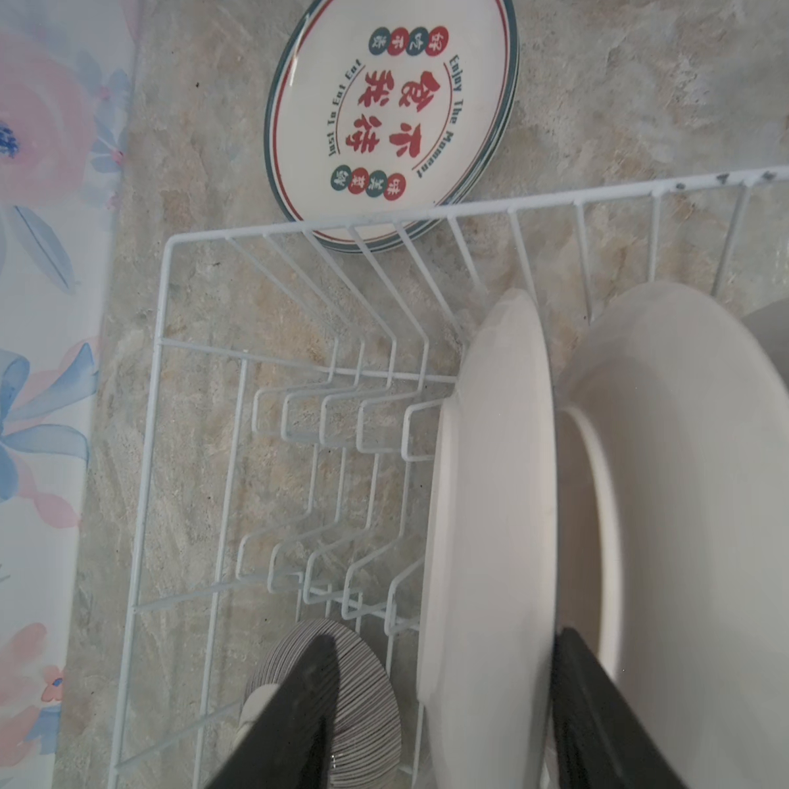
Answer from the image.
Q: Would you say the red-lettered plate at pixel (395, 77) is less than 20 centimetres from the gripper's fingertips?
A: no
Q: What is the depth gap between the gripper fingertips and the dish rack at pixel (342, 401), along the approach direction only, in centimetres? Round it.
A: approx. 24 centimetres
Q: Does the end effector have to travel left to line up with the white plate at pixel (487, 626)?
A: no
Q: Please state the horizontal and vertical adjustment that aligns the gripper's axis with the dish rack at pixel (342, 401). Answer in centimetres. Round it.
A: 7 centimetres to the left; 6 centimetres down
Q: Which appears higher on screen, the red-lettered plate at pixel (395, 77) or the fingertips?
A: the red-lettered plate at pixel (395, 77)
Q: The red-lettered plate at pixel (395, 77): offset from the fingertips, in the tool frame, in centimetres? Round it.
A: 2 centimetres to the left; 14 centimetres up; 32 centimetres forward
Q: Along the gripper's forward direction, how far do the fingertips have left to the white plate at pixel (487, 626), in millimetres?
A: approx. 5 millimetres
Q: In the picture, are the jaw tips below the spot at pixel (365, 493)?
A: yes
